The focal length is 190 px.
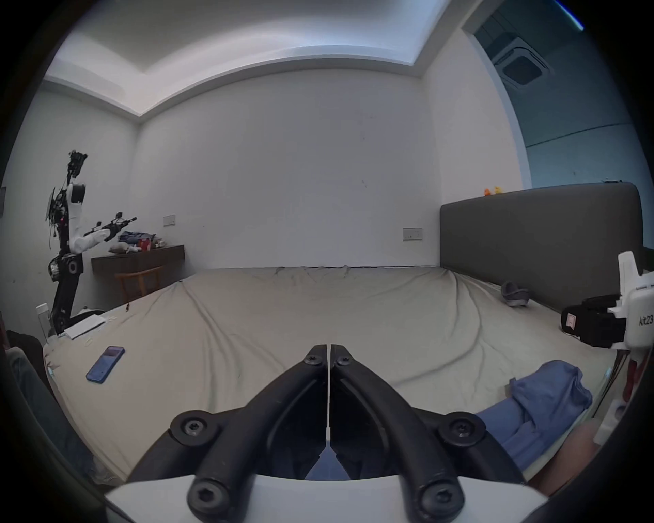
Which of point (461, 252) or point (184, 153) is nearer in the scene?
point (461, 252)

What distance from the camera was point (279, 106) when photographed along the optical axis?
1288 mm

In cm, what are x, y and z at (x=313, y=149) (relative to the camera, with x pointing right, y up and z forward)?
(-10.8, 88.6, 136.0)

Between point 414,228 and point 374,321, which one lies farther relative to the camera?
point 414,228

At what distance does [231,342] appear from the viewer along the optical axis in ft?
1.538

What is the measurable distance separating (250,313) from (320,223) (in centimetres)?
95.1

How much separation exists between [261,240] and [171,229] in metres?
0.984

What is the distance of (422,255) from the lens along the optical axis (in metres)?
1.478

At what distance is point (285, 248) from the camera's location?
1.480 m

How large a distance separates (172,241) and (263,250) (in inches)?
38.92

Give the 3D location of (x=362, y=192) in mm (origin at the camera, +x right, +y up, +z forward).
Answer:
(270, 536, 1413)

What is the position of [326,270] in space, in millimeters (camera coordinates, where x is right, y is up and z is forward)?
(-9, -58, 1377)

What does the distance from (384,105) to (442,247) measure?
131.7cm

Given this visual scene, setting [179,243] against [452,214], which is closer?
[452,214]

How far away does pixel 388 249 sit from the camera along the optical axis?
1478 millimetres

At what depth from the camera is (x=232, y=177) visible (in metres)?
1.388

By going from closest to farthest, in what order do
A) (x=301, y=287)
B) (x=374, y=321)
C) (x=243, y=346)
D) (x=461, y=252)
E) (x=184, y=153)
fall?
(x=243, y=346), (x=374, y=321), (x=301, y=287), (x=461, y=252), (x=184, y=153)

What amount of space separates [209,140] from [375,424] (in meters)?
2.032

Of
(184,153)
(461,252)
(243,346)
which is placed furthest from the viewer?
(184,153)

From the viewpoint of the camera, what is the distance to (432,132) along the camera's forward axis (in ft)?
4.249

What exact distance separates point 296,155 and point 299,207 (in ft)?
1.388

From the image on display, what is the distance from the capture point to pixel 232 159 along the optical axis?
136.1cm

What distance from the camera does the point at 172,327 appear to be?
1.664 ft
